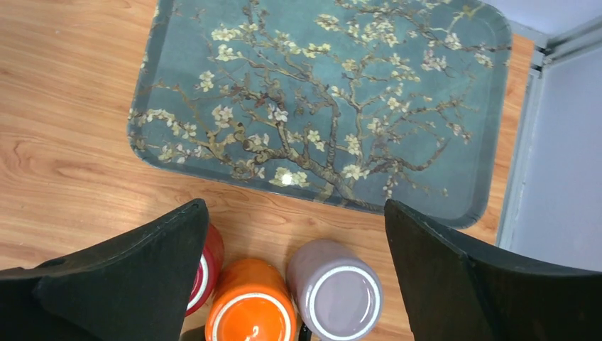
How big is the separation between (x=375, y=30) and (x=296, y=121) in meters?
0.160

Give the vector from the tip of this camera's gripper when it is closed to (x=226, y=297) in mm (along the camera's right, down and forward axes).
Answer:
(-58, 96, 120)

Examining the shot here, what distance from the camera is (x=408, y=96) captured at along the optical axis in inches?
15.55

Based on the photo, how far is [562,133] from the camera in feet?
1.435

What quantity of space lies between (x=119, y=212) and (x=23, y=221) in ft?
0.302

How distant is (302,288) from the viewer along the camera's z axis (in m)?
0.290

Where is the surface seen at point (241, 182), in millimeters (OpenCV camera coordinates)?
(-66, 15, 352)

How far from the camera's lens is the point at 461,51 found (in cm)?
41.2

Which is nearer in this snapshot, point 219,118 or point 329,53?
point 219,118

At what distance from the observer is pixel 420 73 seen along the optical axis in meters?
0.400

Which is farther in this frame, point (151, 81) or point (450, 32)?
point (450, 32)

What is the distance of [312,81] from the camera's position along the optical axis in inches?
14.64

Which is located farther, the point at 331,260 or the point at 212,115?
the point at 212,115

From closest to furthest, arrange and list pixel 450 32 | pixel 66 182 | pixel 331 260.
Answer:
pixel 331 260, pixel 66 182, pixel 450 32

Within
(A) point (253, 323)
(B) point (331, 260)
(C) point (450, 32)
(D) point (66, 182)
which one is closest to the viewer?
(A) point (253, 323)

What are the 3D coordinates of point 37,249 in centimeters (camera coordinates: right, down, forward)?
(-27.3, 8.5, 31.5)

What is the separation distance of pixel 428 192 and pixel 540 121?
24.7 centimetres

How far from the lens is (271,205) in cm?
36.3

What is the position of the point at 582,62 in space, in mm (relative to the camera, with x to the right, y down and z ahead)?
(413, -154, 438)

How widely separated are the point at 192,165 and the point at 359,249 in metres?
0.224

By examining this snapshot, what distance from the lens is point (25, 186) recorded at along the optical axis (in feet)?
1.036

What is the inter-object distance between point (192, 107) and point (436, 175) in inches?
12.47

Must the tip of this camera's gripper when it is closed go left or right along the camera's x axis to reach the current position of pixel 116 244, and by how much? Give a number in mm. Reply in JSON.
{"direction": "left", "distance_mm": 44}

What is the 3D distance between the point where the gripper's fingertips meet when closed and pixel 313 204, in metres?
0.226

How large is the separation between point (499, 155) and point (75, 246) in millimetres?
540

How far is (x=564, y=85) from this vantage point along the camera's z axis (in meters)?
0.453

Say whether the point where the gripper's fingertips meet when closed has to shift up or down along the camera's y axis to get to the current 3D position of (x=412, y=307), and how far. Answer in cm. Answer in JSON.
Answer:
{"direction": "down", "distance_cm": 1.7}
